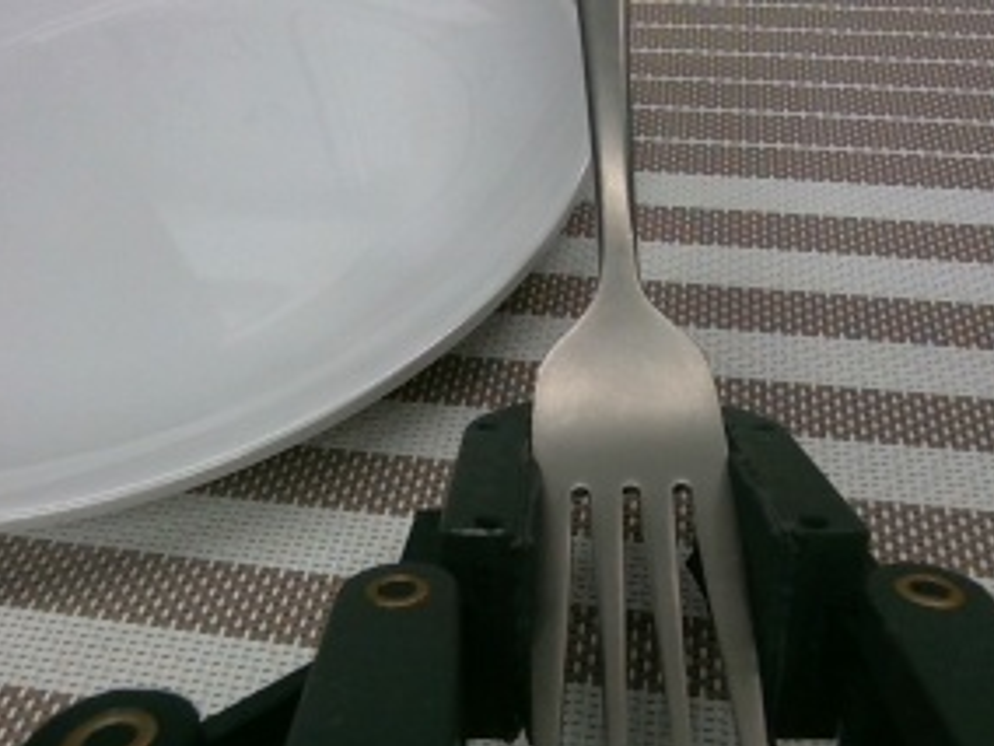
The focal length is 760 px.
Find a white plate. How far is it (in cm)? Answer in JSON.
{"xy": [183, 208], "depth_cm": 16.2}
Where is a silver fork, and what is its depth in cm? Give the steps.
Pixel: (635, 450)
Edge pixels: (533, 427), (717, 408)
Size in the image = √((717 - 533)² + (427 - 408)²) = 185 px
Real size ≈ 2.1 cm
Depth = focal length × real size / size in the image = 760 × 2.1 / 185 = 8.6 cm
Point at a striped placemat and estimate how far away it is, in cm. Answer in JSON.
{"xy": [946, 271], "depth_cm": 14.9}
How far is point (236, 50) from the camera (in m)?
0.195
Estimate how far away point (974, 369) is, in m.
0.135
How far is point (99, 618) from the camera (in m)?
0.115
